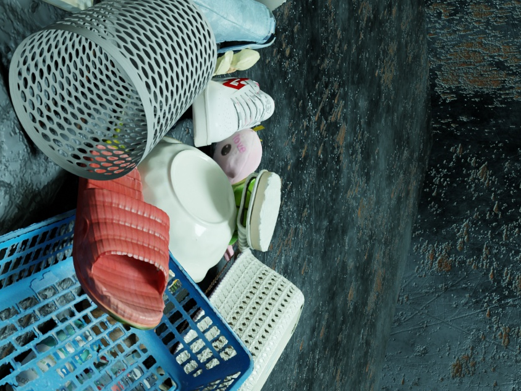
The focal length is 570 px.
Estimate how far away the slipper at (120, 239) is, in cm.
60.0
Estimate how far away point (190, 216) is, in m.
0.716
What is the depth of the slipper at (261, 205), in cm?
83.3
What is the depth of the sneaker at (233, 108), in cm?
81.8
